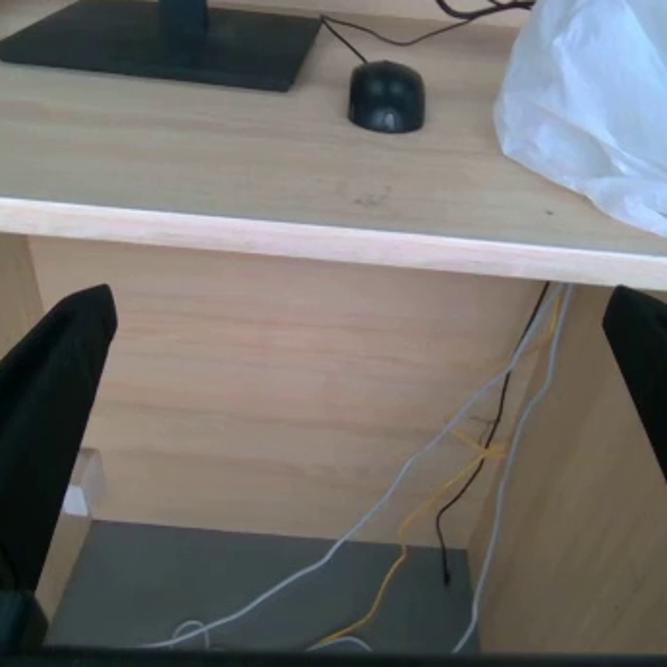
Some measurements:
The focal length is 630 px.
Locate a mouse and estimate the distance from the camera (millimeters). x=385, y=97, 393 mm
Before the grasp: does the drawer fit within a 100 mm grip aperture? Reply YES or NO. I can't tell, because I don't see any drawer.
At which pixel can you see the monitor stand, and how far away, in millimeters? x=165, y=39, 485 mm
